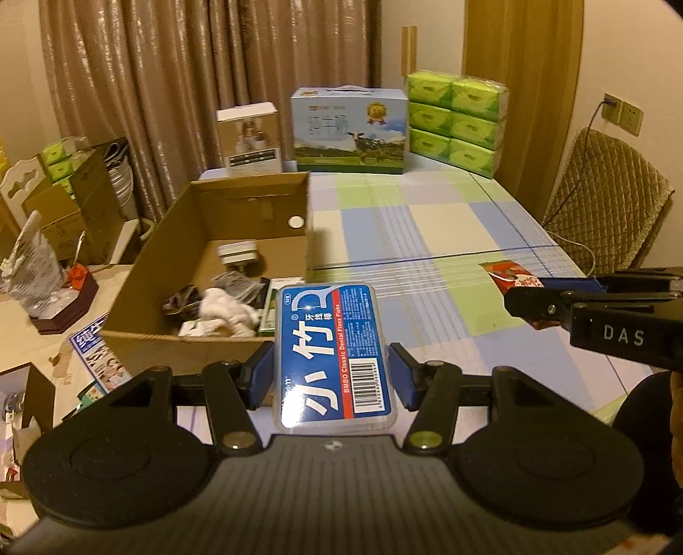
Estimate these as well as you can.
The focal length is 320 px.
**So how far is the blue dental floss pick box near x=333, y=355 from the open cardboard box near x=256, y=201?
(A) 0.249 m
(B) 0.443 m**
B

**How far away from the viewer does the blue dental floss pick box near x=333, y=355 sit?
(A) 0.371 m
(B) 0.140 m
(C) 0.228 m**
B

**If I'm looking through this camera, how far away is the open cardboard box near x=256, y=201?
(A) 1.043 m
(B) 0.138 m
(C) 0.532 m
(D) 0.271 m**
C

**The spot at pixel x=345, y=318 is how far from the camera?
(A) 0.153 m
(B) 0.329 m
(C) 0.707 m**
A

